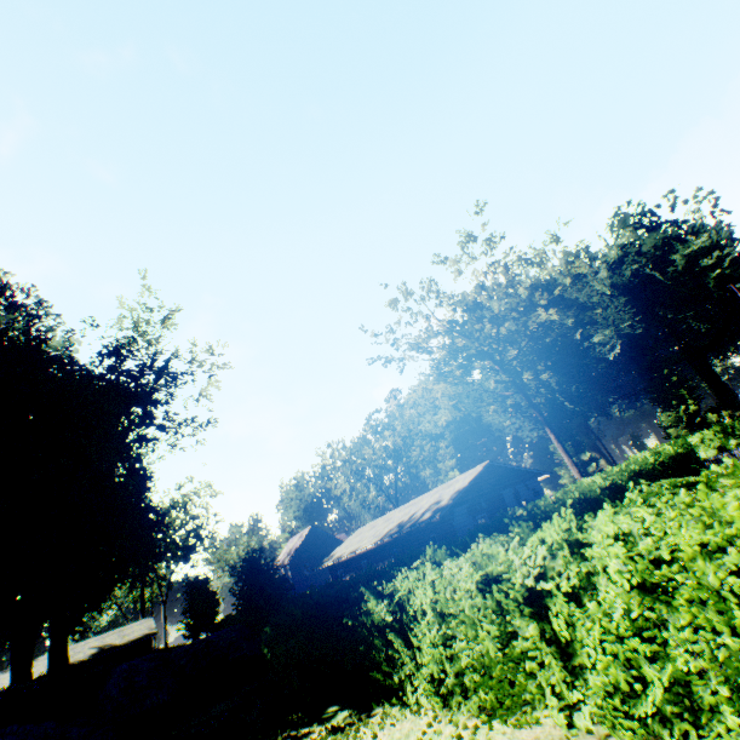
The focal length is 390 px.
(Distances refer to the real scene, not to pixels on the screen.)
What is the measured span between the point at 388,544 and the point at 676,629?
93.3ft

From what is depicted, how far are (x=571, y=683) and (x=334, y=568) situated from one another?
36067mm

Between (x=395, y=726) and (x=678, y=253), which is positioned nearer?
(x=395, y=726)

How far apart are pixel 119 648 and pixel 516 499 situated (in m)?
46.5

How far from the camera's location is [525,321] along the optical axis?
31363mm

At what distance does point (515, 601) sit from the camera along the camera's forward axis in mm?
6232

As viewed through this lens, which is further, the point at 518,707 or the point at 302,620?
the point at 302,620

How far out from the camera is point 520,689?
5866mm

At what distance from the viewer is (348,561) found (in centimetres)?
3582

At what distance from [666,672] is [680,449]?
3109 cm

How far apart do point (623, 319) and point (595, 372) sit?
1259cm

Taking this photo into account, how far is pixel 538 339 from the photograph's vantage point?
6197 cm

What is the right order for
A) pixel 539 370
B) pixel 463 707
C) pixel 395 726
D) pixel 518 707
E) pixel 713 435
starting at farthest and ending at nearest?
pixel 713 435
pixel 539 370
pixel 395 726
pixel 463 707
pixel 518 707

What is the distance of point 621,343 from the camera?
60.3 meters

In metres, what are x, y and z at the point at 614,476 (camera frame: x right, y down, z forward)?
(14.46, 6.32, 22.60)

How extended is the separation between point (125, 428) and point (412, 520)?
2164 centimetres

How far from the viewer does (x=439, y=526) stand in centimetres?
2576

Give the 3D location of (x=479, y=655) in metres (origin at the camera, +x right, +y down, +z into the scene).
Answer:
(1.75, 4.57, 6.15)

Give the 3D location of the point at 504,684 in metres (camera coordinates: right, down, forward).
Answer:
(2.08, 4.87, 5.93)

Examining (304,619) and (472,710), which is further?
(304,619)

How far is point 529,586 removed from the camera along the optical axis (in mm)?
5753

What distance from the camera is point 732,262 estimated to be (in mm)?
50297

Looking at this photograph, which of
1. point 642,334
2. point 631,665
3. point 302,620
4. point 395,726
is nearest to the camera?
point 631,665
